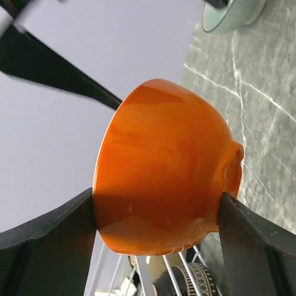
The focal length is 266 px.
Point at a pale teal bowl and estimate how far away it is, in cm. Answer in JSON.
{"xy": [232, 12], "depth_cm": 34.4}
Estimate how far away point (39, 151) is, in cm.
60.6
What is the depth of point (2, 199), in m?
0.610
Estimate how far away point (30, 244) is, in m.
0.075
